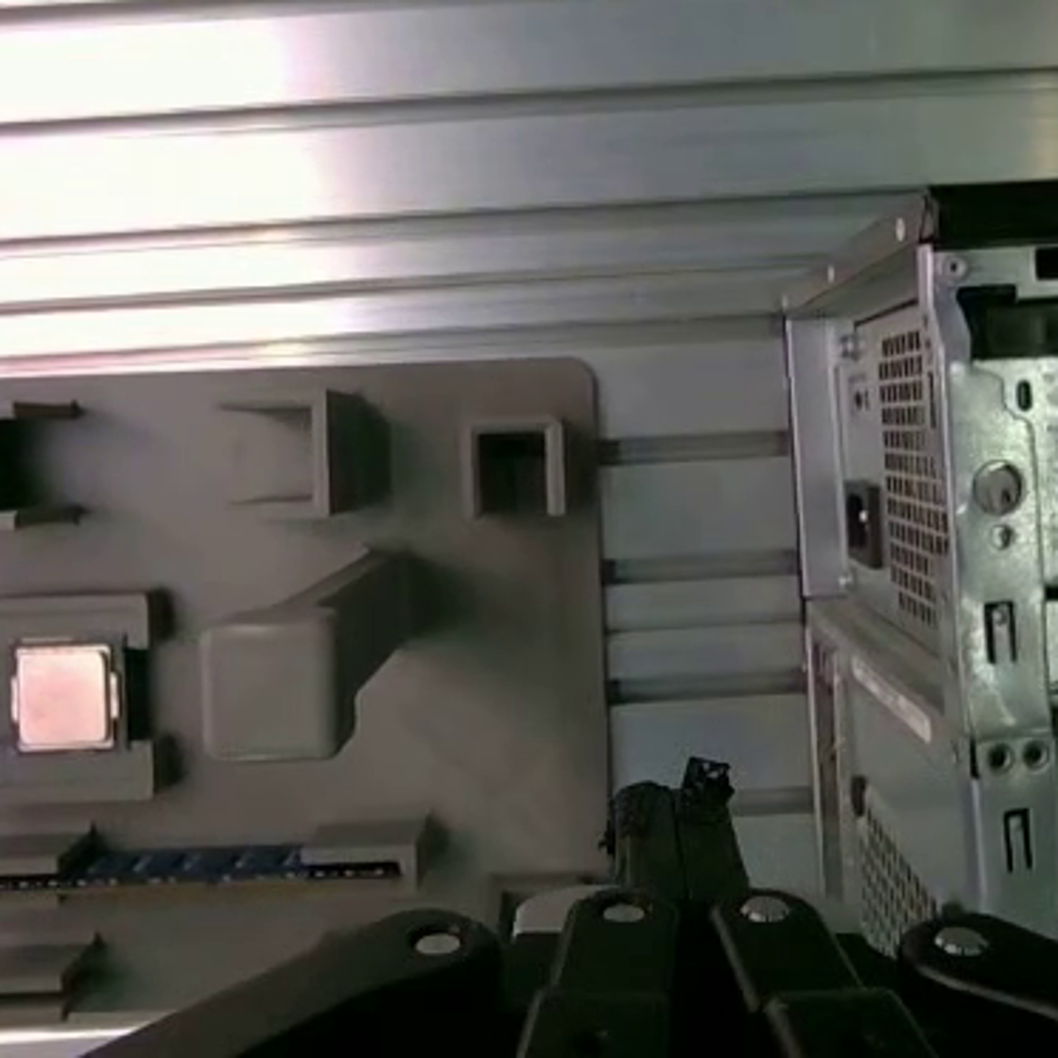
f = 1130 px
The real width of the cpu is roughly 3.3 cm.
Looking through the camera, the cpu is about 35.6 cm away.
